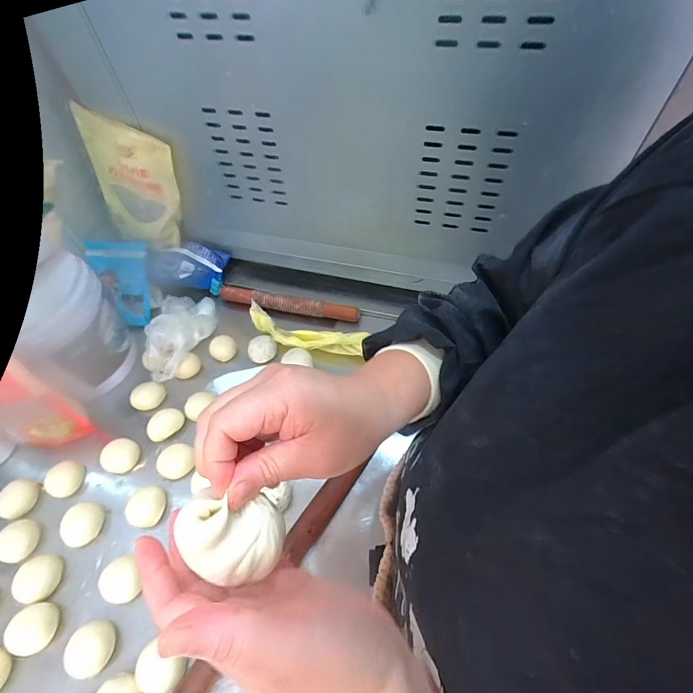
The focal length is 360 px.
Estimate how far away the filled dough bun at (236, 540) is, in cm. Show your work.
Edges: (173, 534), (285, 534)
Real size ≈ 5.8 cm
Size in pixels = 285 - 173 = 112 px
Distance from the camera = focal length * real size / size in pixels = 360 * 5.8 / 112 = 18.6 cm
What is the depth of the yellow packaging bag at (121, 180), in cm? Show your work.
Edges: (70, 101), (177, 245)
Real size ≈ 34.2 cm
Size in pixels = sqrt((177 - 70)^2 + (245 - 101)^2) = 179 px
Distance from the camera = focal length * real size / size in pixels = 360 * 34.2 / 179 = 68.8 cm
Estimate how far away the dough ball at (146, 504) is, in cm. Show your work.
Edges: (145, 486), (145, 529)
Real size ≈ 6.3 cm
Size in pixels = 529 - 486 = 43 px
Distance from the camera = focal length * real size / size in pixels = 360 * 6.3 / 43 = 52.7 cm
